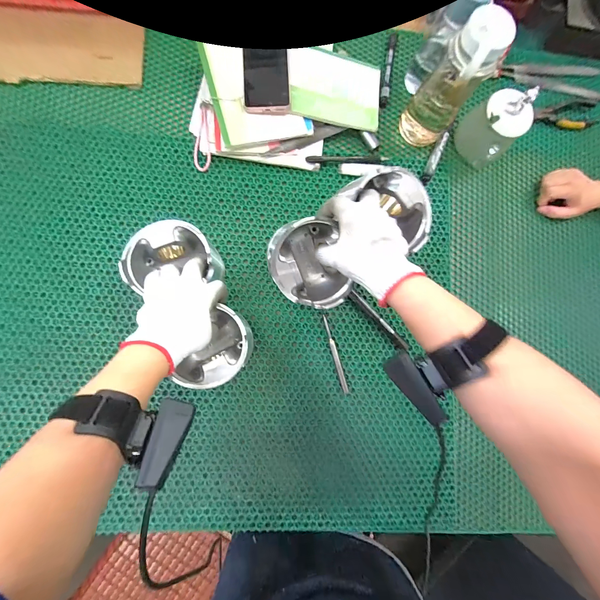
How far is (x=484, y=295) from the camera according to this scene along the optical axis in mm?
481

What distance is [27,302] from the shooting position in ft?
1.348

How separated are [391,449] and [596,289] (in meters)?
0.496

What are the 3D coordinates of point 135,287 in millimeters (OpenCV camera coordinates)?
(-211, -16, 340)

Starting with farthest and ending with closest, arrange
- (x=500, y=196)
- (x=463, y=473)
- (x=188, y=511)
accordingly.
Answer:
(x=500, y=196), (x=463, y=473), (x=188, y=511)

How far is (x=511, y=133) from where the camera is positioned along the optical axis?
1.362 ft

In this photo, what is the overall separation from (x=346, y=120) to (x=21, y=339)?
0.628 m

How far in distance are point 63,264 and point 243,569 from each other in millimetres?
542

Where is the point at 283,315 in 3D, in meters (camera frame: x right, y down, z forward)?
(-0.027, 0.026, 0.447)

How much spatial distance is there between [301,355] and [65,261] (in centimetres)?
40.7

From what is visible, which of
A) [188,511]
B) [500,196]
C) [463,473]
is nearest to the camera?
[188,511]

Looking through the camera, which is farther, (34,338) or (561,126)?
(561,126)

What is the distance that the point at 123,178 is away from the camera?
44.2cm

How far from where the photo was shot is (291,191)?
0.465 meters

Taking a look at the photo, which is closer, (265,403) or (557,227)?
(265,403)

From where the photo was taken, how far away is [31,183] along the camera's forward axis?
0.427 metres

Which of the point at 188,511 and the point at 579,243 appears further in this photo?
the point at 579,243

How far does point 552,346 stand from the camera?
0.487 meters

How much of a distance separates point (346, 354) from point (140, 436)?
1.014 ft

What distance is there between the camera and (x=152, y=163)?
449 millimetres

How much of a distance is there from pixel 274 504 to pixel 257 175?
0.540m

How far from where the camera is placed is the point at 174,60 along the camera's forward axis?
0.463m

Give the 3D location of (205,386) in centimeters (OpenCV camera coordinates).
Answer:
(-12.2, 11.1, 34.3)
